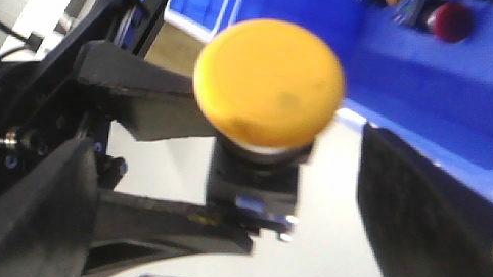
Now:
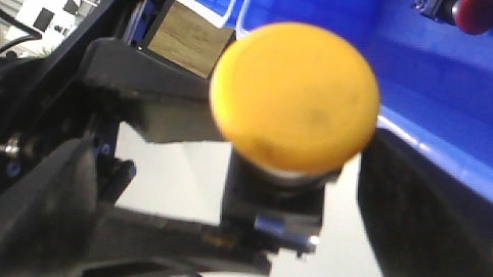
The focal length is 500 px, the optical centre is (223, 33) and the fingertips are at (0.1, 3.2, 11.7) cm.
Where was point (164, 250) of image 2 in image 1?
[154, 230]
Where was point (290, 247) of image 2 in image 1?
[270, 228]
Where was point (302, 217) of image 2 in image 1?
[278, 195]
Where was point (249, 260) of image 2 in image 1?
[231, 236]
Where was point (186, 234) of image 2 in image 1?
[174, 214]
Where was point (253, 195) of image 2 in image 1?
[233, 176]
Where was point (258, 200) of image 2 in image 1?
[238, 180]
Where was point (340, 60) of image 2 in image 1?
[309, 52]
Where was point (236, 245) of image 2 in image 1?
[220, 223]
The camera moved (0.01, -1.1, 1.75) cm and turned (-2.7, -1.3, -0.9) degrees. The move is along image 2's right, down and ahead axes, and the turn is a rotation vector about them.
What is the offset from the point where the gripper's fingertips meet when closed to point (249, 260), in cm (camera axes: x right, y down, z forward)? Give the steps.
In image 1: (231, 236)
Lens distortion: small
Corrected for the turn = (231, 236) rotated by (2.7, 1.3, 0.9) degrees = (239, 209)
Disparity in y = 209 − 260 = -51 px
Pixels from centre = 209 − 33 = 176 px
Depth = (focal length × move down − pixels from centre × move ahead) ÷ disparity = (500 × (-1.1) − 176 × 1.75) ÷ (-51) = (-550 − 308) ÷ (-51) = -858 ÷ (-51) = 16.8 cm
Right of the camera = (x − centre x) × depth ÷ focal length = (249 − 223) × 16.8 ÷ 500 = 0.9 cm
Down from the camera = (y − centre y) × depth ÷ focal length = (260 − 33) × 16.8 ÷ 500 = 7.6 cm
From the fingertips = (right, down, depth) − fingertips = (0.9, 7.6, 16.8) − (0.1, 3.2, 11.7) = (0.8, 4.4, 5.1) cm
Between the fingers? no
